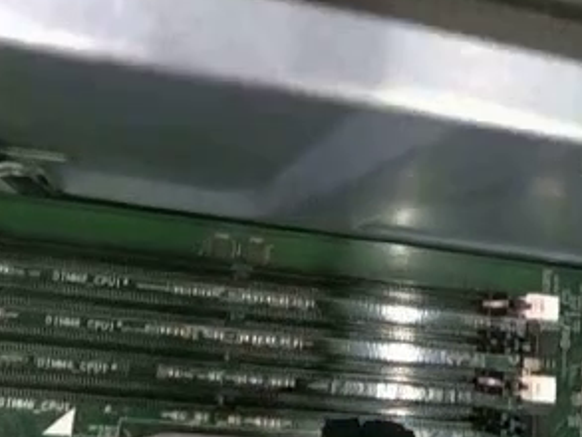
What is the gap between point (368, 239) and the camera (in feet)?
0.680

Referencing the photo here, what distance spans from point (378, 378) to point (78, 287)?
80 millimetres

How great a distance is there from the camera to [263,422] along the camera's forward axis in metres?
0.201

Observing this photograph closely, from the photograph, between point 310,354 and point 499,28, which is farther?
point 310,354

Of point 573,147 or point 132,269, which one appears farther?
point 132,269

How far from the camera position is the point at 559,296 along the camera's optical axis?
226 mm

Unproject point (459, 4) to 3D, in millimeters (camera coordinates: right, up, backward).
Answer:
(13, 16, -59)

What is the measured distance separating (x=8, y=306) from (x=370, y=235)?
8.9cm

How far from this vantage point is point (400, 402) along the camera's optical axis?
20.9 centimetres

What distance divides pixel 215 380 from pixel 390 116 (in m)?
0.150

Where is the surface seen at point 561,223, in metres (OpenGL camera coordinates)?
(0.057, -0.001, -0.166)

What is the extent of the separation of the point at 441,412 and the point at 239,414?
54mm

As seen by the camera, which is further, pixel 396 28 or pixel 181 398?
pixel 181 398

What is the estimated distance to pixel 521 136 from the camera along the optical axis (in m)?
0.061

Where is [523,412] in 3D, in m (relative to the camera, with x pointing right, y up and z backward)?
(0.059, -0.049, -0.204)

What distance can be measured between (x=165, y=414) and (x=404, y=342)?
0.064m

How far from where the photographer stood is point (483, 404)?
214 mm

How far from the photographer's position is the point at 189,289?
0.199 meters

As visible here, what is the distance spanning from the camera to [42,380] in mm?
189

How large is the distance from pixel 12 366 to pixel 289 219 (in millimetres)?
73

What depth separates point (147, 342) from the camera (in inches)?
7.72
